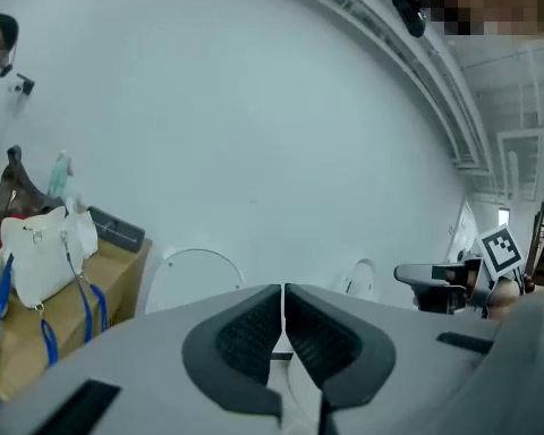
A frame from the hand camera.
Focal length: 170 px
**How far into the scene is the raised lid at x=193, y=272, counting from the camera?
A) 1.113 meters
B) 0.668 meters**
B) 0.668 meters

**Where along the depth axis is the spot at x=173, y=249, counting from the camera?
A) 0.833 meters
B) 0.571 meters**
A) 0.833 meters

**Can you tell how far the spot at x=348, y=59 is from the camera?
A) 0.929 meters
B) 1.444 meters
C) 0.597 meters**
A) 0.929 meters

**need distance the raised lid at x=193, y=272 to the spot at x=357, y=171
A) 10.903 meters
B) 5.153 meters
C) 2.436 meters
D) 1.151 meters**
D) 1.151 meters

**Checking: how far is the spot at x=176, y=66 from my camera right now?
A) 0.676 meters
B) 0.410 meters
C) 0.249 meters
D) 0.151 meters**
A) 0.676 meters

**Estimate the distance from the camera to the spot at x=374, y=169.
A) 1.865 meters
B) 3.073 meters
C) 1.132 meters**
C) 1.132 meters

